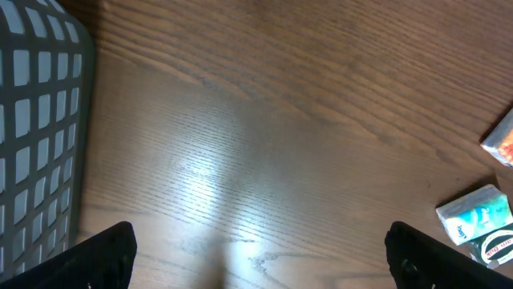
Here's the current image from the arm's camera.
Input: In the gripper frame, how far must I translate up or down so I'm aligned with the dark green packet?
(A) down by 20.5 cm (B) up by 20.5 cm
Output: (A)
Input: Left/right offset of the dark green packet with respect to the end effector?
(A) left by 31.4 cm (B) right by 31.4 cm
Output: (B)
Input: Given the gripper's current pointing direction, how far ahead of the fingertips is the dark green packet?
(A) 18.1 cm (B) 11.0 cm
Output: (A)
